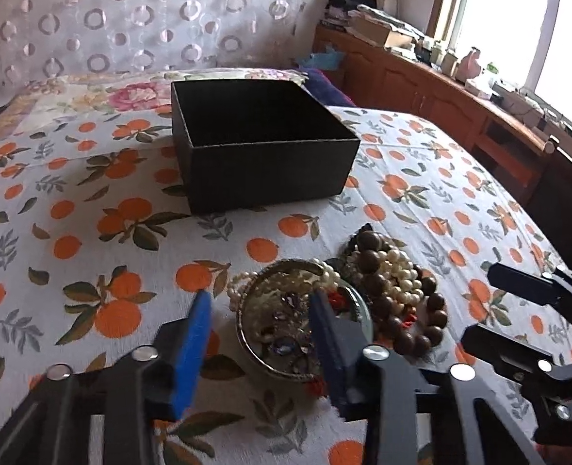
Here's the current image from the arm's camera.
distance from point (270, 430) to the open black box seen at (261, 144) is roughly 0.161 m
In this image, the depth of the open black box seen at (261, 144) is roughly 0.180 m.
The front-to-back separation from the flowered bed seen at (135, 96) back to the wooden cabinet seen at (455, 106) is 0.249 m.
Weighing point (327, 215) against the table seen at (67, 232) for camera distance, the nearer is the table seen at (67, 232).
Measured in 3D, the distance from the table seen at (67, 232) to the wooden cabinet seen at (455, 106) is 1.530 m.
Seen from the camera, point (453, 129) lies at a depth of 1.224 m.
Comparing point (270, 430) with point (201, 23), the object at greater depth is point (201, 23).
